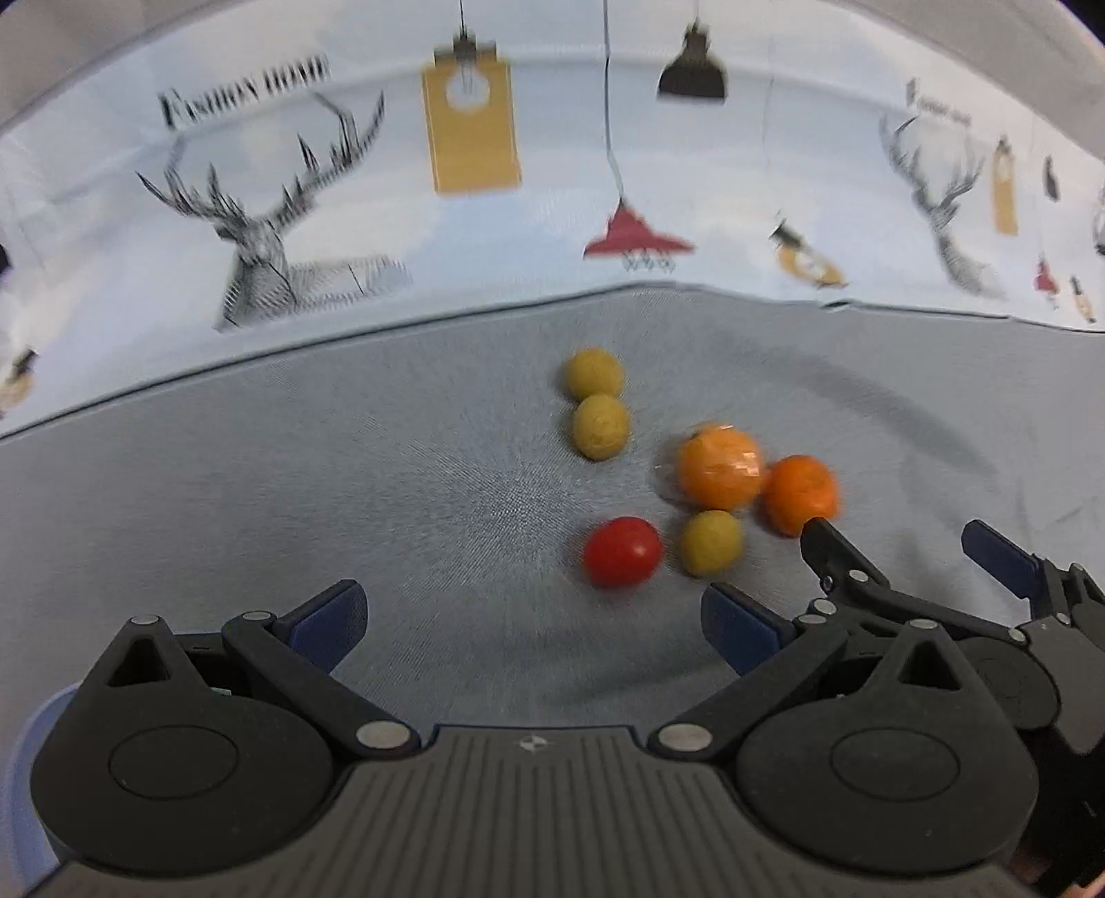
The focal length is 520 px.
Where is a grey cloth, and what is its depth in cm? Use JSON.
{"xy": [412, 463], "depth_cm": 22.4}
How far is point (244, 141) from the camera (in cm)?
25.9
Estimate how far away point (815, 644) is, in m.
0.081
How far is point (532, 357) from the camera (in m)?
0.255
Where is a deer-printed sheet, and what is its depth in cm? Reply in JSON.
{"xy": [262, 176], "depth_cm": 28.2}
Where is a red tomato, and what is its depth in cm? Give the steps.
Location: (623, 550)
Edge pixels: (583, 554), (662, 548)
Apparent span = sqrt((662 - 583)^2 + (554 - 548)^2) = 79 px
True span: about 3.1 cm
Distance = focal length * true span / apparent span = 520 * 3.1 / 79 = 20.4 cm
